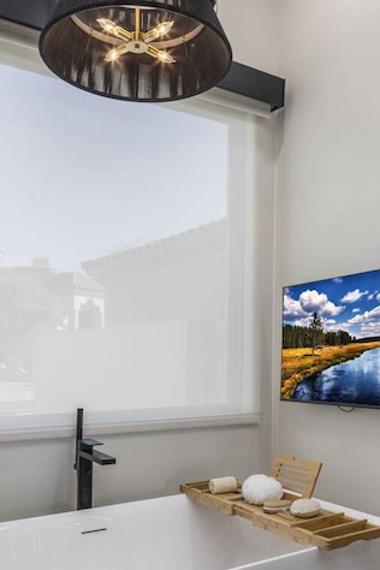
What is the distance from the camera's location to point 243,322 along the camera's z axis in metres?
3.11

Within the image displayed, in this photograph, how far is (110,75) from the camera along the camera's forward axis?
5.98 feet

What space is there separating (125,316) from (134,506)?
30.6 inches

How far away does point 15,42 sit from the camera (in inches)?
95.9

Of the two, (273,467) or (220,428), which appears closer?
(273,467)

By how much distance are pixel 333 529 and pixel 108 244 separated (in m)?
1.43

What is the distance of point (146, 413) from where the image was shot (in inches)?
109

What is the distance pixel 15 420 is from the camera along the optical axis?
2.45 m

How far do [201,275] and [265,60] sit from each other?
46.3 inches

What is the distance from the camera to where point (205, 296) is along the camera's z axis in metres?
3.00

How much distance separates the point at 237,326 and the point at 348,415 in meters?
0.68

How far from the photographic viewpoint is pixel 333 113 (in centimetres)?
285

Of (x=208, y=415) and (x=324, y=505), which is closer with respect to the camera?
(x=324, y=505)

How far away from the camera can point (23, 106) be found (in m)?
2.53

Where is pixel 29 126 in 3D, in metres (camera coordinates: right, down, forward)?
(-0.65, -0.64, 2.54)

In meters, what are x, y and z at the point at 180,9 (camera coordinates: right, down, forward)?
(-0.02, -0.63, 1.43)

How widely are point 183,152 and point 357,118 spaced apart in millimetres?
801

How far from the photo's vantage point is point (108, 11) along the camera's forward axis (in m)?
1.69

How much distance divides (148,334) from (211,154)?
0.92 m

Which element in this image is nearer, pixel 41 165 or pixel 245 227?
pixel 41 165

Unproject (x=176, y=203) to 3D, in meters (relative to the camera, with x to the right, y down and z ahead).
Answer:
(-0.06, -0.38, 2.92)
